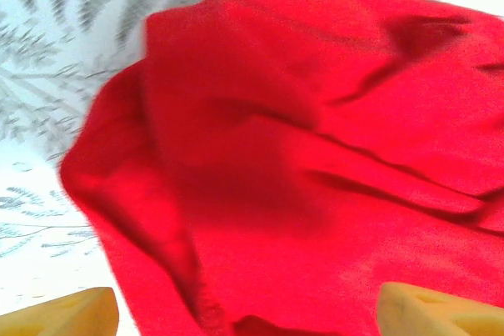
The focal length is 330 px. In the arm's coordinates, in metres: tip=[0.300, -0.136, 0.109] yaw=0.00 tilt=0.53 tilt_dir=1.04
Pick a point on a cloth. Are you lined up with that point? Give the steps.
Cloth: pixel (305, 172)
Spot straight below the gripper: (213, 259)
Offset right in the picture ≈ 0.040 m
Offset up in the picture ≈ 0.037 m
Picture right, in the arm's axes = (cos(yaw), sin(yaw)) = (cos(0.00), sin(0.00)) = (1.000, 0.000)
Picture up, in the arm's axes = (-sin(yaw), cos(yaw)) = (0.000, 1.000)
Move = offset right × picture right + offset up × picture up = 0.040 × (1.000, 0.000) + 0.037 × (0.000, 1.000) = (0.040, 0.037) m
New position = tip + move = (0.300, -0.136) + (0.040, 0.037) = (0.340, -0.099) m
Distance to move = √(0.040² + 0.037²) = 0.054 m
Lined up (within 0.02 m)? 0.054 ≥ 0.02, so no
